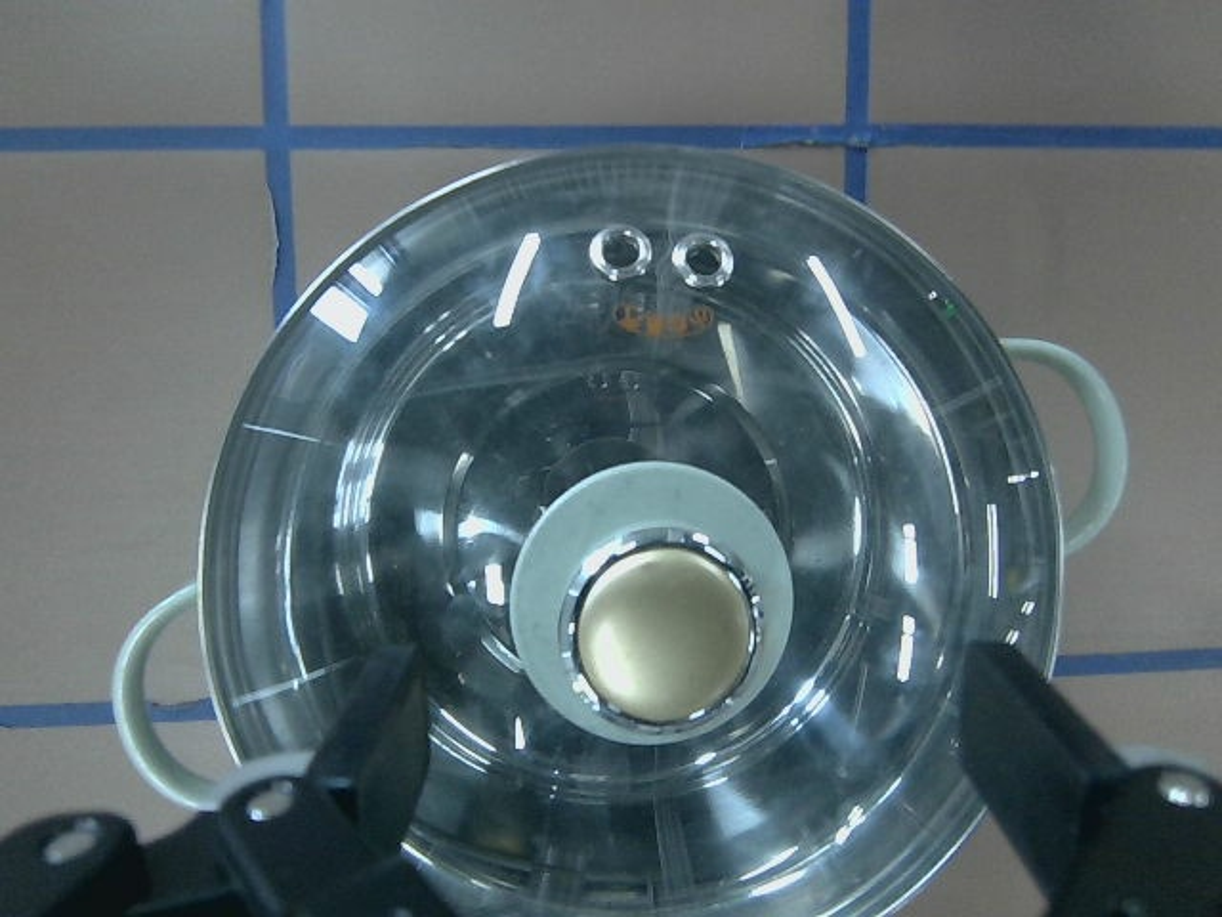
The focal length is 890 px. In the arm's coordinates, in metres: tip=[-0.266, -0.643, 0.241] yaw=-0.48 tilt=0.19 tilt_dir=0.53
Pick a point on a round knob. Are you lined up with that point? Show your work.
Round knob: pixel (663, 619)
Going straight down, the gripper lands at: (671, 633)
Gap right in the image ≈ -0.001 m
Gap up in the image ≈ 0.003 m
Image right, in the arm's axes = (cos(yaw), sin(yaw)) = (cos(-0.48), sin(-0.48)) = (0.887, -0.462)
Image up, in the arm's axes = (-sin(yaw), cos(yaw)) = (0.462, 0.887)
Move = gap right · image right + gap up · image up = -0.001 · (0.887, -0.462) + 0.003 · (0.462, 0.887) = (0.000, 0.003) m
Target = tip + move = (-0.266, -0.643) + (0.000, 0.003) = (-0.266, -0.640) m
Distance to move = √(0.000² + 0.003²) = 0.003 m
Lined up (within 0.02 m)? 0.003 < 0.02, so yes
